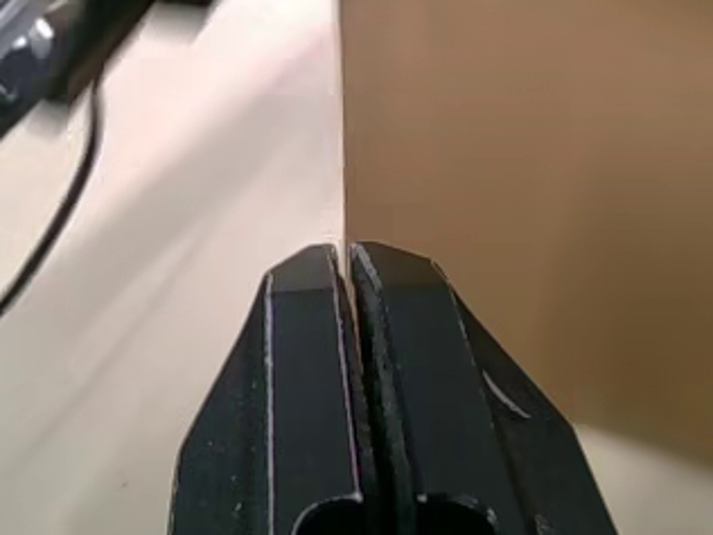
1. Tell me how far into the scene the spot at (19, 445) sits, measured from the camera.
The depth is 37.3 cm.
2. distance camera the spot at (199, 459)
About 6.8 cm from the camera.
3. Along the viewing direction, how far away is the spot at (120, 445)?
About 33.8 cm from the camera.
